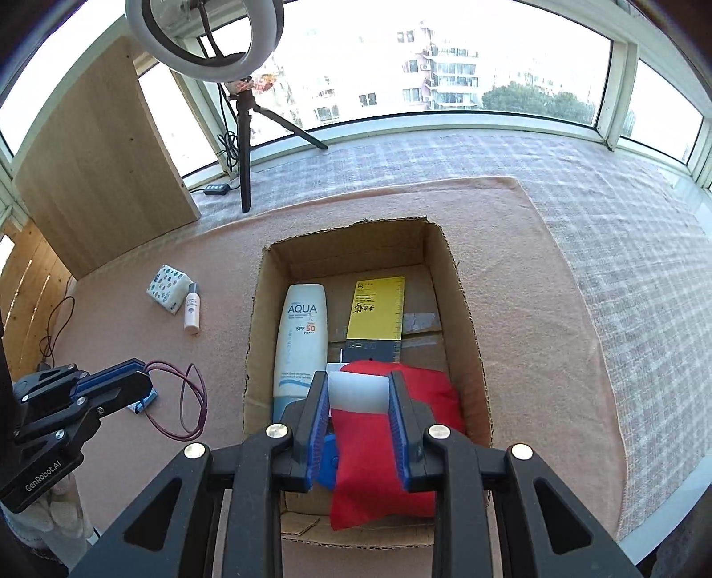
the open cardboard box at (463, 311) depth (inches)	7.4
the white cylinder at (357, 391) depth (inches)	4.6
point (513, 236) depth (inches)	11.0
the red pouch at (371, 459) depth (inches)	5.6
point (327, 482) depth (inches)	7.1
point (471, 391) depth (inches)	6.9
